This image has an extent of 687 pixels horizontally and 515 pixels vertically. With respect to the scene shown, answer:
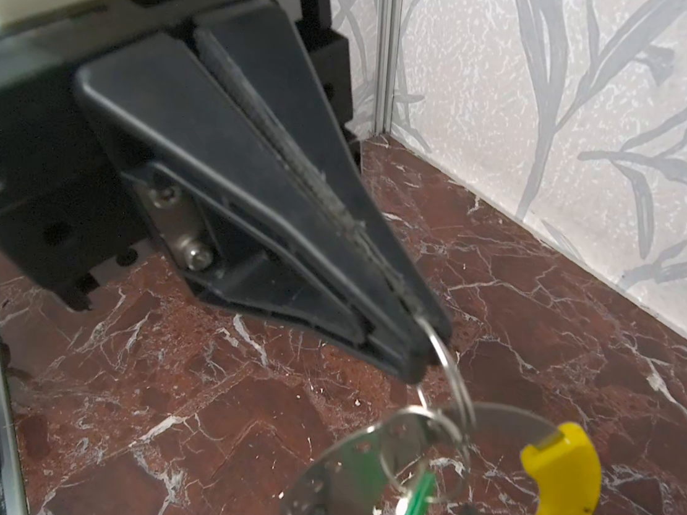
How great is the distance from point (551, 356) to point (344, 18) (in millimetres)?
674

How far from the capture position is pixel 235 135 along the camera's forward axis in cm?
8.3

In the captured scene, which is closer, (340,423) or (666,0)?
(340,423)

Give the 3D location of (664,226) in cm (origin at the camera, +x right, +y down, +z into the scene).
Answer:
(44.5, -4.0, 53.6)

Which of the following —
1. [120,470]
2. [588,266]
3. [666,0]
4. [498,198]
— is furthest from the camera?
[498,198]

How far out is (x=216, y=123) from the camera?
83 mm

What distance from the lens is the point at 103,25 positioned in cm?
9.3

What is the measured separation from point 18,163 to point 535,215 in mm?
739

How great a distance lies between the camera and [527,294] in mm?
572

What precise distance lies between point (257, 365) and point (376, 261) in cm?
43.6

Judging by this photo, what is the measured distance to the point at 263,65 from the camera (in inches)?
3.61

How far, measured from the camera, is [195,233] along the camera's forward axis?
11.6 cm

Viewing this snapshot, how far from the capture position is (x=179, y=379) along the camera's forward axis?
1.553ft

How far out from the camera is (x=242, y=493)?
38.4cm

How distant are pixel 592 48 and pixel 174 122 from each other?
651 mm

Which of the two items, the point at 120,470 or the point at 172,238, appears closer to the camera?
the point at 172,238

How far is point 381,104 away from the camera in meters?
0.940

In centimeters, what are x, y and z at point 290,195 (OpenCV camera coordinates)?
(-0.9, -1.1, 8.0)

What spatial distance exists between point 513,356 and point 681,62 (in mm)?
388

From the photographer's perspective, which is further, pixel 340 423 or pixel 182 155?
pixel 340 423

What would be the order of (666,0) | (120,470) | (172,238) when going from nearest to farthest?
(172,238)
(120,470)
(666,0)

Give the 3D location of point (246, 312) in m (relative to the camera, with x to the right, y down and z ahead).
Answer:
(-0.026, 0.015, 0.118)

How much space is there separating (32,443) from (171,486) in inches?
5.75
